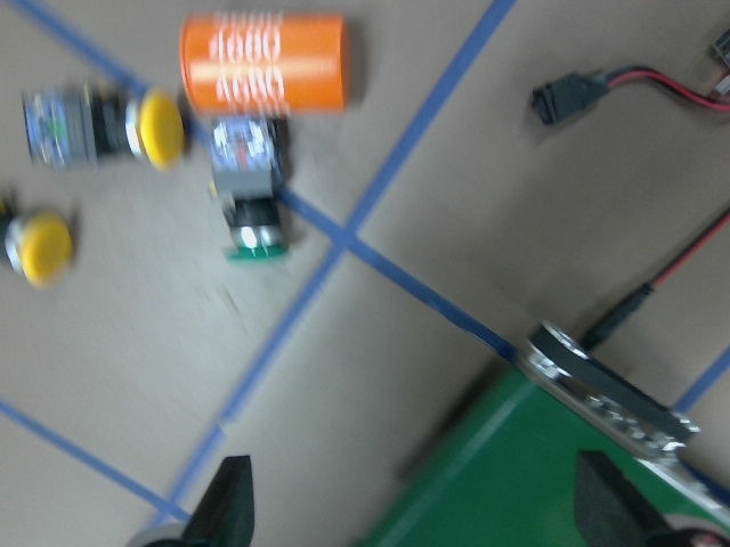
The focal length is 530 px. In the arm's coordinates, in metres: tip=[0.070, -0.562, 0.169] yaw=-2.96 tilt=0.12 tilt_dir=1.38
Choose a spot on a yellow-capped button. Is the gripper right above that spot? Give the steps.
Yellow-capped button: pixel (161, 122)
Going straight down, the gripper lands at: (401, 303)
Gap right in the image ≈ -0.130 m
Gap up in the image ≈ 0.111 m
Image right, in the arm's axes = (cos(yaw), sin(yaw)) = (cos(-2.96), sin(-2.96)) = (-0.984, -0.181)
Image up, in the arm's axes = (-sin(yaw), cos(yaw)) = (0.181, -0.984)
Move = gap right * image right + gap up * image up = -0.130 * (-0.984, -0.181) + 0.111 * (0.181, -0.984) = (0.148, -0.086) m
New position = tip + move = (0.070, -0.562) + (0.148, -0.086) = (0.218, -0.648) m
Length of the move = sqrt(0.148^2 + (-0.086)^2) = 0.171 m
Lined up (within 0.02 m)? 0.171 >= 0.02, so no
